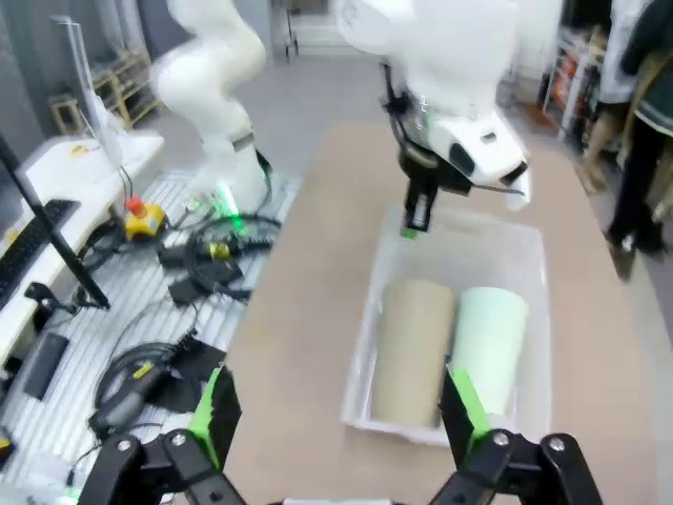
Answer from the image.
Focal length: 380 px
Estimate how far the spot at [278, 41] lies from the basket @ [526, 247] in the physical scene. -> 389.1 centimetres
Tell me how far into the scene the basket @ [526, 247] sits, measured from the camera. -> 48.5 centimetres
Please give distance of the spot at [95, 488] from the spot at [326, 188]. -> 65.3 centimetres
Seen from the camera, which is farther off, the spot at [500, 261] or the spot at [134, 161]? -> the spot at [134, 161]
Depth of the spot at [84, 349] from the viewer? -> 63.5 centimetres
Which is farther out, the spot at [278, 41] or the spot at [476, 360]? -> the spot at [278, 41]
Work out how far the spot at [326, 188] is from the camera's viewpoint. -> 69.1 centimetres
